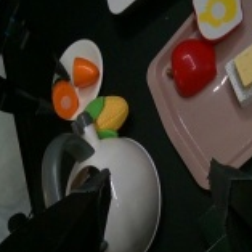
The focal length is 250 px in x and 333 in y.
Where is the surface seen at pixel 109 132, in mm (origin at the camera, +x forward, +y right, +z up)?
(315, -19, -6)

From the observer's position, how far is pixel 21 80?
49.7cm

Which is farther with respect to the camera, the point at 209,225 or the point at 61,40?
the point at 61,40

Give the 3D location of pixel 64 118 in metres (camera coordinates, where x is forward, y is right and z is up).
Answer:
(0.389, -0.091, 0.008)

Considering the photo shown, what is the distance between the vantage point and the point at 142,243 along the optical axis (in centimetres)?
26.8

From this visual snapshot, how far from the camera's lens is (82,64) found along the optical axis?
380 millimetres

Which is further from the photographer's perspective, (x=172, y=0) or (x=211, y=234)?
(x=172, y=0)

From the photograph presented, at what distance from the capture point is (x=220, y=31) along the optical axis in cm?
28.1

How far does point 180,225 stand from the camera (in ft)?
0.907

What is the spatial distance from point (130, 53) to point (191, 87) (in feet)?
0.370

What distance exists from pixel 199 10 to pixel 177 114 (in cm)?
9.4

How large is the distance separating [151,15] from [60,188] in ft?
0.750

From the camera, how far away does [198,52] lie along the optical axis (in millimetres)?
290

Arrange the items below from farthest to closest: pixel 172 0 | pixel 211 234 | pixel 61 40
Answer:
pixel 61 40 → pixel 172 0 → pixel 211 234

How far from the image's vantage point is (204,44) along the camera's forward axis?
29.3cm

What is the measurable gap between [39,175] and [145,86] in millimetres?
210

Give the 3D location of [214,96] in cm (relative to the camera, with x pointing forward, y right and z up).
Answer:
(28.7, 10.3, 2.5)

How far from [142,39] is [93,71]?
0.078m

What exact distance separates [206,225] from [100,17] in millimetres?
302

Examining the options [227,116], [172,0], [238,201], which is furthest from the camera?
[172,0]

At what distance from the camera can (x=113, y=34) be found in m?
0.398

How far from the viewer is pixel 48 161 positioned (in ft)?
0.791

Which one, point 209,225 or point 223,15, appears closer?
point 209,225
